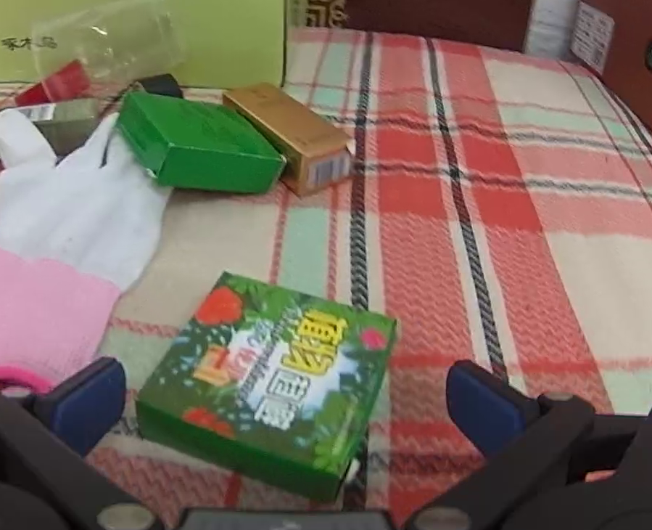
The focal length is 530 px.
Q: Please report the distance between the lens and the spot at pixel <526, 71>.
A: approximately 38.8 cm
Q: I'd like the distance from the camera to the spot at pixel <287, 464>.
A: approximately 13.2 cm
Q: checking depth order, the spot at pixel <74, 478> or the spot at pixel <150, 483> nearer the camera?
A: the spot at pixel <74, 478>
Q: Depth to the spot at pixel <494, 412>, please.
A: approximately 10.9 cm
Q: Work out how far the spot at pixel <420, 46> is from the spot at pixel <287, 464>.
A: approximately 36.5 cm
